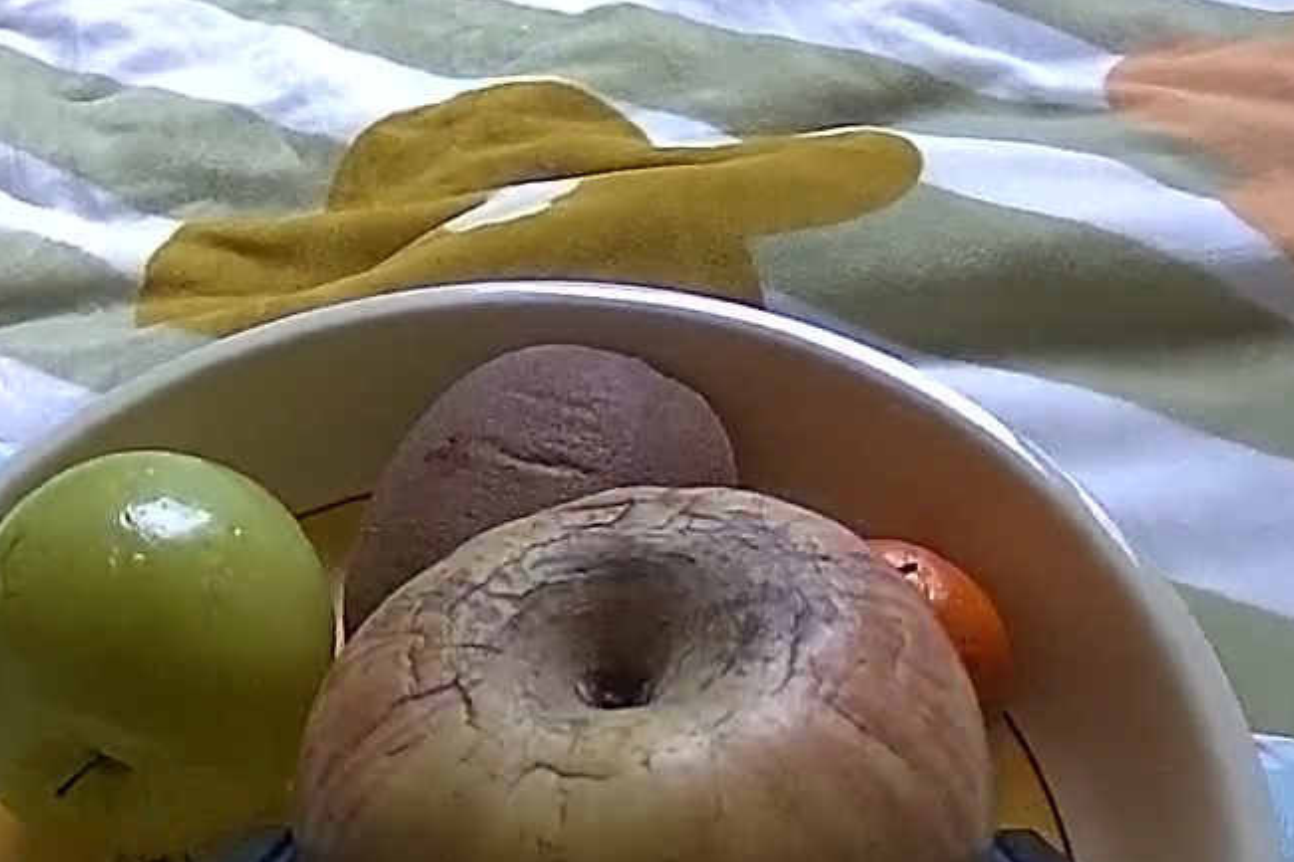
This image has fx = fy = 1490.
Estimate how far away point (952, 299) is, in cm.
53.0
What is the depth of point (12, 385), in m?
0.530
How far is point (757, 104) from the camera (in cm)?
64.8
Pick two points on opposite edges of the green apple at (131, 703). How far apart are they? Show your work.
Physical size ≈ 5.2 cm
Endpoints: (106, 842), (178, 454)
Size in pixels = √((178 - 106)² + (842 - 454)²) = 395 px
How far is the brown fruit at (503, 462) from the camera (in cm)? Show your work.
Physical size ≈ 5.1 cm
Endpoints: (364, 516), (692, 391)
Size in pixels = √((692 - 364)² + (516 - 391)²) = 351 px
Depth = focal length × physical size / size in pixels = 1490 × 5.1 / 351 = 21.6 cm
